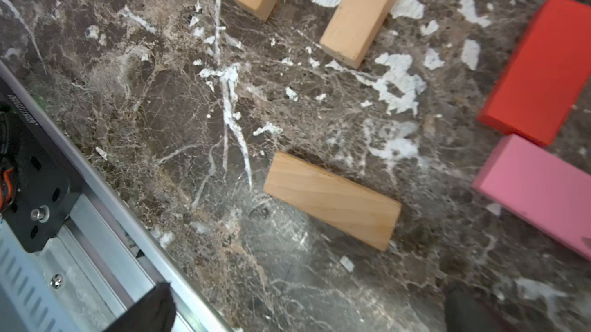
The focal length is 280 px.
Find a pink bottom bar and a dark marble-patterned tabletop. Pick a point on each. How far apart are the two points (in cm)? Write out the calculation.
Pink bottom bar: pixel (565, 201), depth ~ 12.0 cm
Dark marble-patterned tabletop: pixel (173, 87), depth ~ 20.6 cm
Difference in the image plane ~ 22.2 cm
Depth difference = 20.6 - 12.0 = 8.6 cm
Straight-line distance = sqrt(difference in the image plane**2 + depth difference**2) = sqrt(22.2**2 + 8.6**2) = 23.8 cm
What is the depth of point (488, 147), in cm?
14.3
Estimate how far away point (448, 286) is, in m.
0.144
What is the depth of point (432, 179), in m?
0.150
